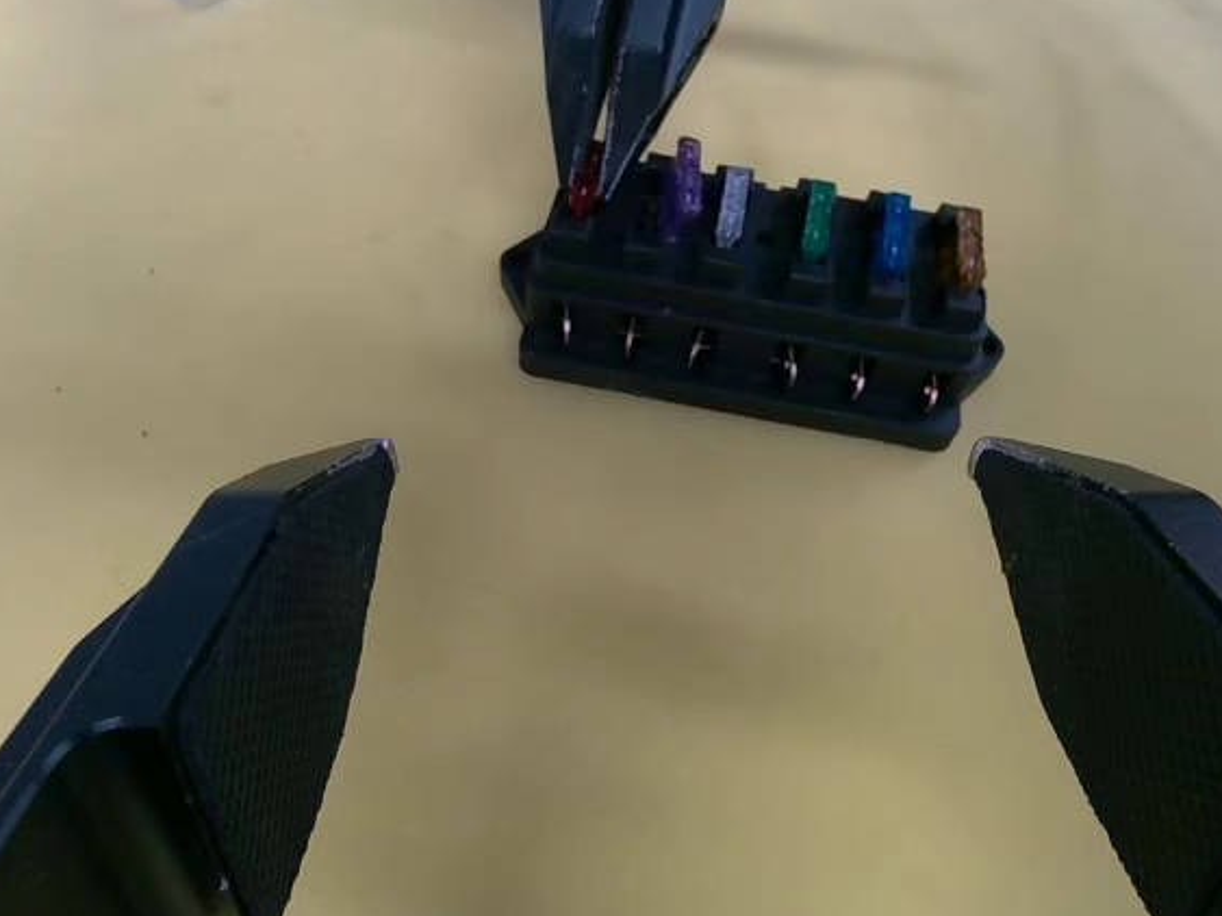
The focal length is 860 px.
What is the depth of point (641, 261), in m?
0.177
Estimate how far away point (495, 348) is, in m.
0.201
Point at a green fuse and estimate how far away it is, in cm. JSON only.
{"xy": [819, 192], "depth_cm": 17.7}
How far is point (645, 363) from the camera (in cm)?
18.8
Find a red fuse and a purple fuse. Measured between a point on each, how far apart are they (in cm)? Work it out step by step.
Red fuse: at (584, 196), depth ≈ 17.8 cm
Purple fuse: at (684, 176), depth ≈ 17.5 cm
Gap in the image plane ≈ 2.1 cm
Depth gap = 17.8 - 17.5 = 0.3 cm
Total distance = √(gap in the image plane² + depth gap²) = √(2.1² + 0.3²) = 2.1 cm
